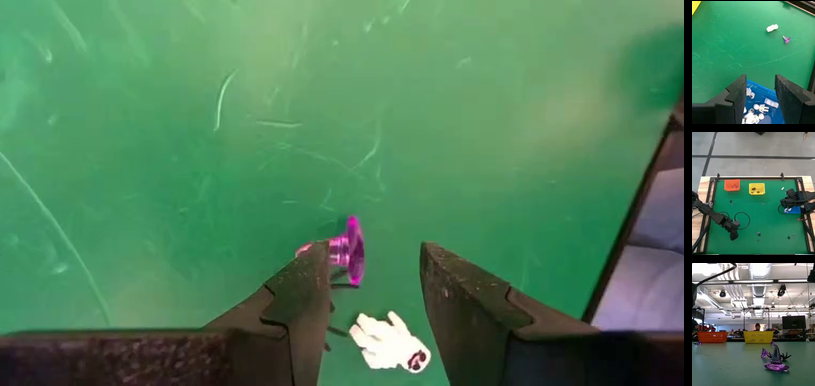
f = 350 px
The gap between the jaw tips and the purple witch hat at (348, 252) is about 0.012 m.
